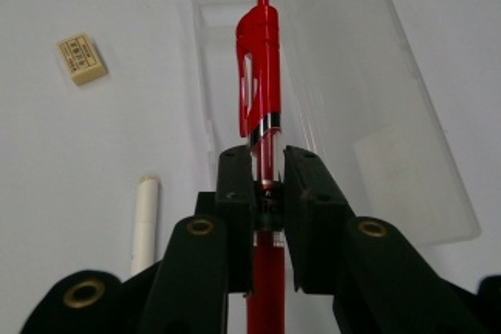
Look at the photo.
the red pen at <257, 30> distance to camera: 9.8 cm
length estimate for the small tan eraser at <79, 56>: 3.5 cm
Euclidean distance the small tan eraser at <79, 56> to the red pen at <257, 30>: 18.3 cm
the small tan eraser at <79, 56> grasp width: 2.1 cm
